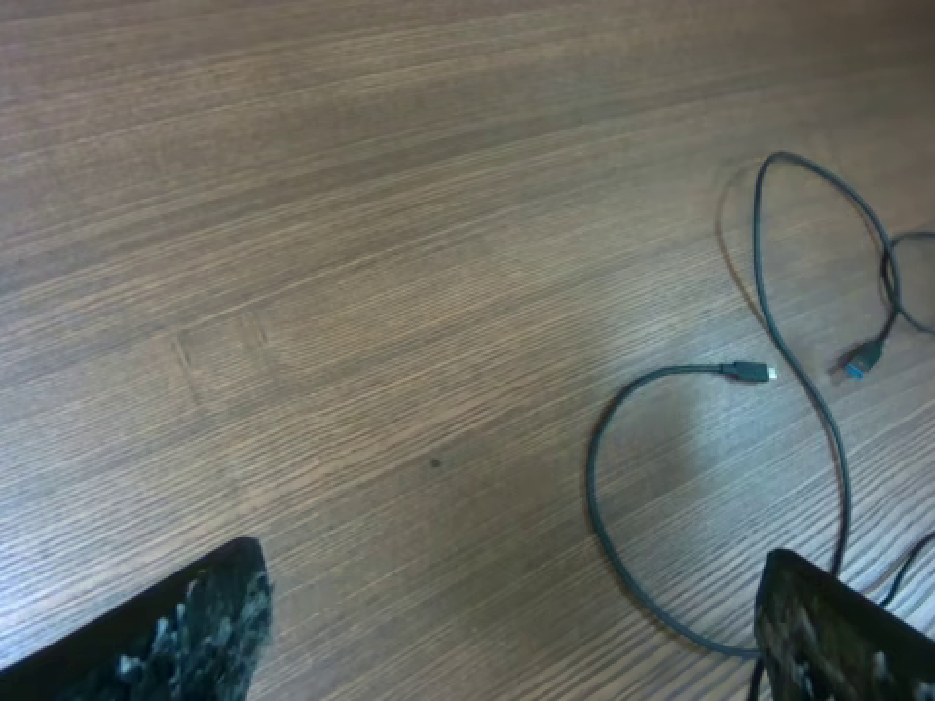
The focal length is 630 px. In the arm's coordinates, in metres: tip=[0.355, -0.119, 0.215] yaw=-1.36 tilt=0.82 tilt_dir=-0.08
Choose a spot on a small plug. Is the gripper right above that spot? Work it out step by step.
Small plug: pixel (867, 351)
Where the gripper would land: (376, 562)
Error right in the picture ≈ 0.331 m
Error up in the picture ≈ 0.143 m
Picture right, in the arm's axes = (cos(yaw), sin(yaw)) = (cos(-1.36), sin(-1.36)) = (0.209, -0.978)
Picture up, in the arm's axes = (-sin(yaw), cos(yaw)) = (0.978, 0.209)
Move = error right · picture right + error up · picture up = 0.331 · (0.209, -0.978) + 0.143 · (0.978, 0.209) = (0.209, -0.294) m
Target = tip + move = (0.355, -0.119) + (0.209, -0.294) = (0.564, -0.413) m
Distance to move = √(0.209² + (-0.294)²) = 0.361 m
Lined up (within 0.02 m)? 0.361 ≥ 0.02, so no
